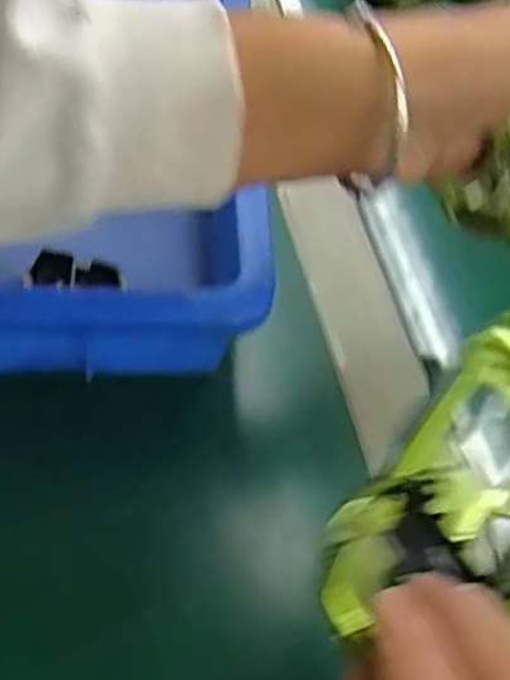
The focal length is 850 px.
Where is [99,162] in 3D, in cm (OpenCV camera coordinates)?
(-4.9, -5.5, 26.4)

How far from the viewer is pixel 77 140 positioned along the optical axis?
9.98 inches

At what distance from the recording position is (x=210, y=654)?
1.792 feet

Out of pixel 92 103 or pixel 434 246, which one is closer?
pixel 92 103

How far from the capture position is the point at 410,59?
28.3 cm

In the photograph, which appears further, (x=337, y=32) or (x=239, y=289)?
(x=239, y=289)

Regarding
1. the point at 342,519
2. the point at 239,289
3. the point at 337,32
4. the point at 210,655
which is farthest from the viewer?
the point at 210,655

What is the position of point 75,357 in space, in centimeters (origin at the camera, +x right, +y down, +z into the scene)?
(-7.9, 0.8, 37.0)

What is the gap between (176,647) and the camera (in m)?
0.54

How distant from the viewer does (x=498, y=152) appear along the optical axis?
1.119 ft

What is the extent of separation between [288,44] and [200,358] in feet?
0.52

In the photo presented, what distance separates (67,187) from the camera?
26.7 cm

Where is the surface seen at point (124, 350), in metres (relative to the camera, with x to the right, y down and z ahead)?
(-0.056, 0.004, 0.362)

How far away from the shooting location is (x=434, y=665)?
0.18 meters

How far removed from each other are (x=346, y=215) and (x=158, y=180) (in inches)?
8.45

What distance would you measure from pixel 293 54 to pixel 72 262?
0.565 feet

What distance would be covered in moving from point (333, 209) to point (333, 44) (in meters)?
0.21

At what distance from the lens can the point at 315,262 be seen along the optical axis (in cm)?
49.4

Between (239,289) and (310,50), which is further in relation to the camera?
(239,289)

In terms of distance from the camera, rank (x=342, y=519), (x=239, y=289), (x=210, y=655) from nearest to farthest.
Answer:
(x=342, y=519) → (x=239, y=289) → (x=210, y=655)

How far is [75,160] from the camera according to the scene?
260 millimetres

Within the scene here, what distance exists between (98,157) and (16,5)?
4.8 cm

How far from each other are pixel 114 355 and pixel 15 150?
13.5cm
